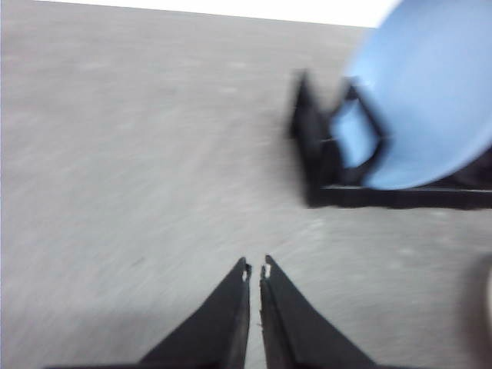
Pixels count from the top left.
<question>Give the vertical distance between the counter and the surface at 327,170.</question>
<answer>Roughly 43 mm.</answer>
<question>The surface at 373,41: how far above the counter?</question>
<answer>Roughly 95 mm.</answer>
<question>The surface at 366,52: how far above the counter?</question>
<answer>Roughly 83 mm.</answer>
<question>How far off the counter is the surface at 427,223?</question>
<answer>Roughly 0 mm.</answer>
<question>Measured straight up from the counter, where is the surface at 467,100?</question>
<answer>Roughly 105 mm.</answer>
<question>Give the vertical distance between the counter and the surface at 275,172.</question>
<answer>Roughly 0 mm.</answer>
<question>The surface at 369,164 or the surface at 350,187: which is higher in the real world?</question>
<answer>The surface at 369,164.</answer>
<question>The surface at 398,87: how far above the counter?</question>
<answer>Roughly 72 mm.</answer>
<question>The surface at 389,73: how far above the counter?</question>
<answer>Roughly 75 mm.</answer>
